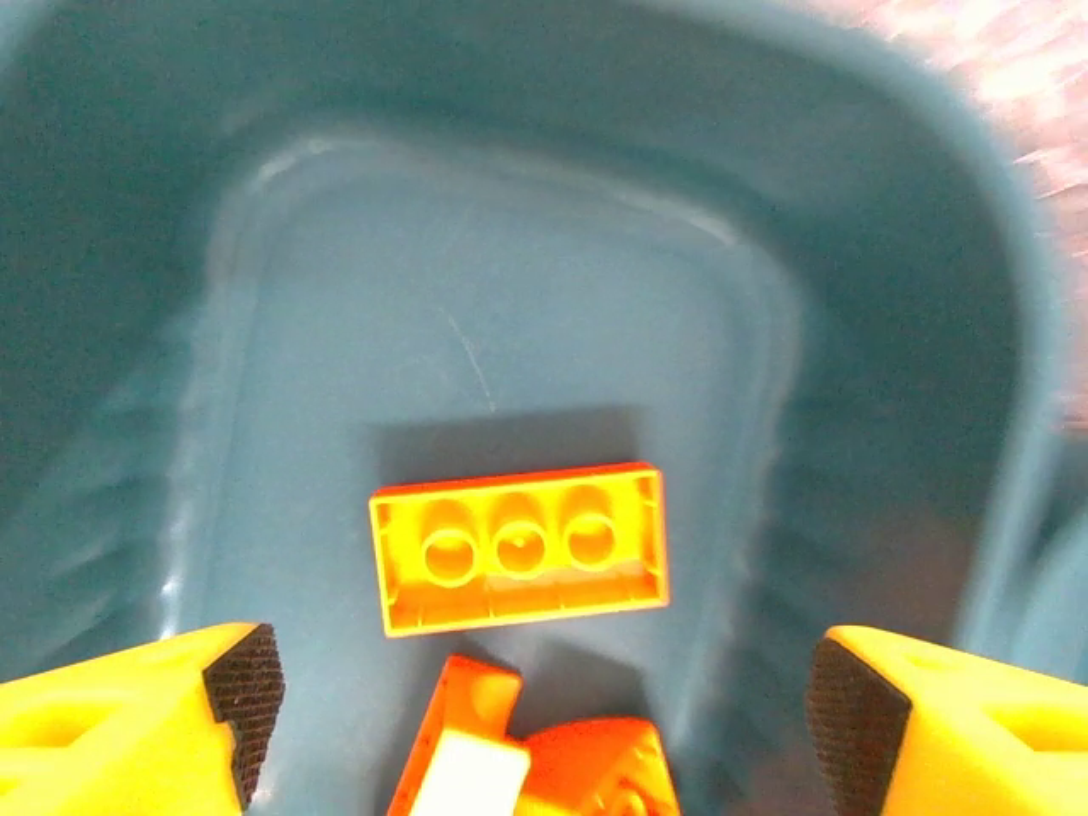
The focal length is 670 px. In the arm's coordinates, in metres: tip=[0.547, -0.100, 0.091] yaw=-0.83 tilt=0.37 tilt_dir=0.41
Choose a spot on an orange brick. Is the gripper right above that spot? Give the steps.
Orange brick: at (519, 549)
Where the gripper would land: (514, 540)
Error right in the image ≈ 0.002 m
Error up in the image ≈ -0.004 m
Image right, in the arm's axes = (cos(yaw), sin(yaw)) = (cos(-0.83), sin(-0.83)) = (0.675, -0.738)
Image up, in the arm's axes = (-sin(yaw), cos(yaw)) = (0.738, 0.675)
Move = error right × image right + error up × image up = 0.002 × (0.675, -0.738) + (-0.004) × (0.738, 0.675) = (-0.002, -0.004) m
Goal = tip + move = (0.547, -0.100) + (-0.002, -0.004) = (0.545, -0.104) m
Length of the move = √((-0.002)² + (-0.004)²) = 0.004 m
Lined up (within 0.02 m)? 0.004 < 0.02, so yes
